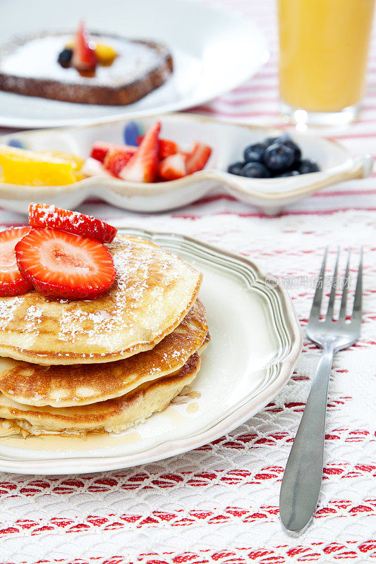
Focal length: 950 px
[INFO] sensor-to-silver fork distance (centimetres): 44.3
[INFO] depth of the spot at (183, 190) (centimetres): 60.2
[INFO] the fruit garnish on cake at (85, 53) z distance from camera (centimetres): 78.3
[INFO] the chopped strawberry at (65, 264) distance from viewpoint (centimetres): 44.4
